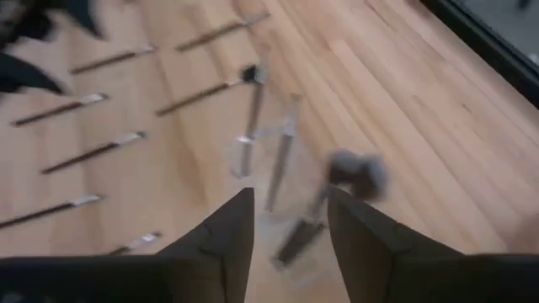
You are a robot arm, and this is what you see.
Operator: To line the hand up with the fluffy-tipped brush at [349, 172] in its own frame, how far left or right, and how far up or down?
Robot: You'd move 4.6 cm to the right and 2.2 cm down.
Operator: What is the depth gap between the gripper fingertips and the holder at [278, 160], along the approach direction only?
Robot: 20.4 cm forward.
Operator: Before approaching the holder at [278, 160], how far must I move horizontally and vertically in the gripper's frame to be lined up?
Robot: The alignment correction needed for the holder at [278, 160] in the end effector's frame is 0.2 cm to the right and 6.6 cm down.
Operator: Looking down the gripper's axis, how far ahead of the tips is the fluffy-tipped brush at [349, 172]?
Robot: 7.6 cm or so.
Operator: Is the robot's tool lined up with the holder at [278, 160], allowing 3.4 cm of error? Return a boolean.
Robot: False
